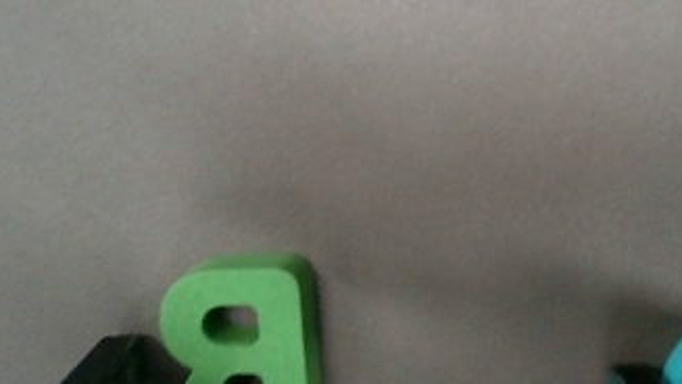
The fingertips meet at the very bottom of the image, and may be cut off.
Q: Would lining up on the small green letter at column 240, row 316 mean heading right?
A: No.
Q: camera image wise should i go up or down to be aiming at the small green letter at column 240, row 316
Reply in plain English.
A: In this camera frame, the fingers aim at the small green letter at column 240, row 316 once they move up.
